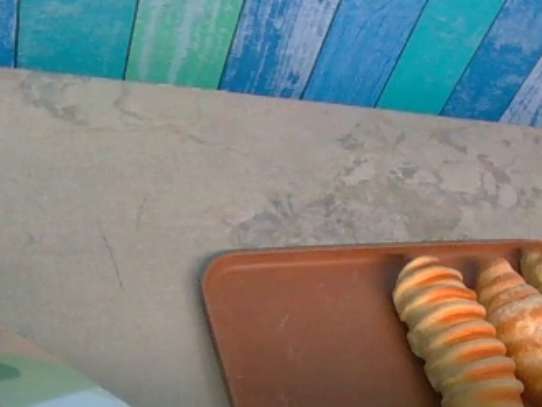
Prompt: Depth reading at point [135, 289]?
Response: 44.9 cm

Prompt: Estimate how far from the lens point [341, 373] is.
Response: 44.8 cm

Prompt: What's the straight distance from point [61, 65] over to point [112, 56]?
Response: 4.6 cm

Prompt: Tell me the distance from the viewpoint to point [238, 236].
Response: 51.4 cm

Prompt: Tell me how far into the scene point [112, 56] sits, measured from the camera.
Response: 61.1 cm

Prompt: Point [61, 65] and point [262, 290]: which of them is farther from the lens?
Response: Point [61, 65]

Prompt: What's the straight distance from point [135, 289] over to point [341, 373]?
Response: 15.5 cm

